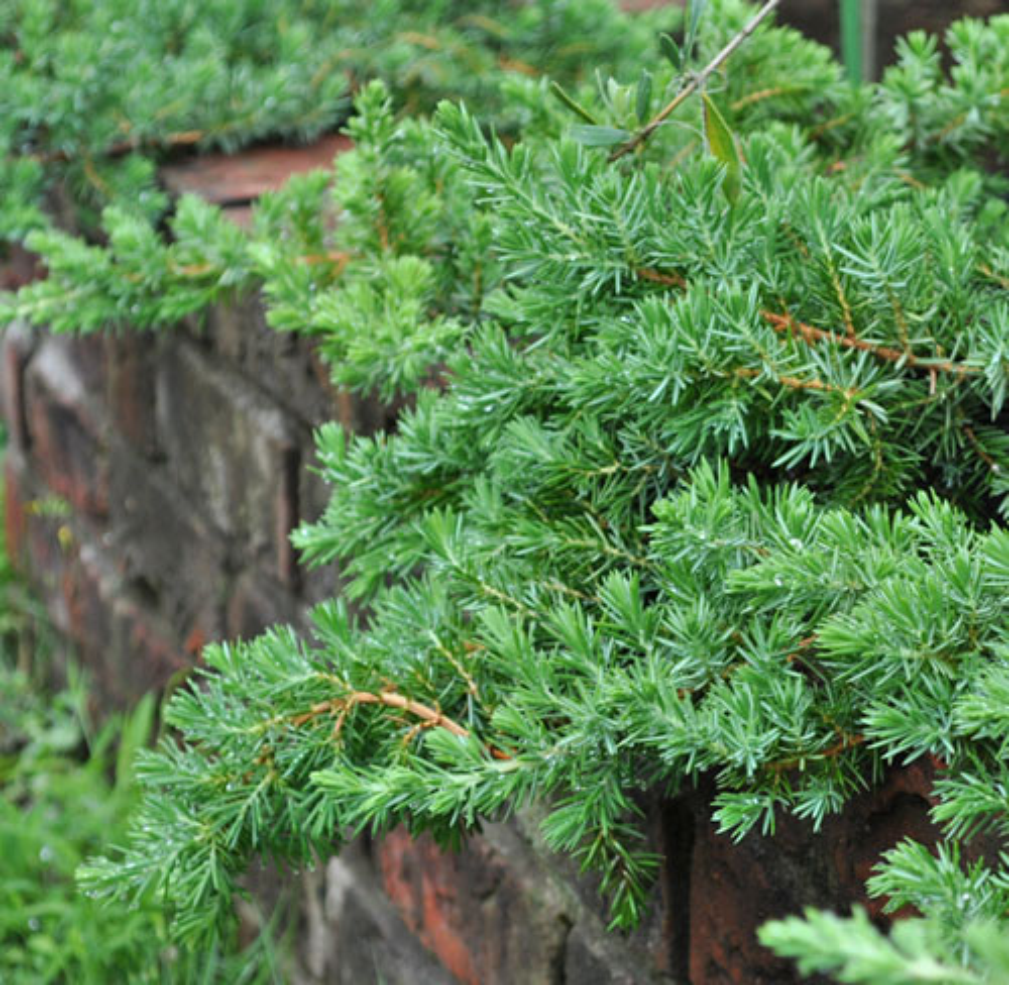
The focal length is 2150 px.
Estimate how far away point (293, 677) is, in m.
0.915
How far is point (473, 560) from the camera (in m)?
0.922
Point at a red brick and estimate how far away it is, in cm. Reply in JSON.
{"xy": [249, 170], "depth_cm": 145.8}
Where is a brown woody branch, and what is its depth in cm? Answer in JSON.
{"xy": [388, 703], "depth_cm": 90.9}
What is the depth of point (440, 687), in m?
0.921
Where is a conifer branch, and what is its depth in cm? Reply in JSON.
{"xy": [864, 346], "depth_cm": 90.3}
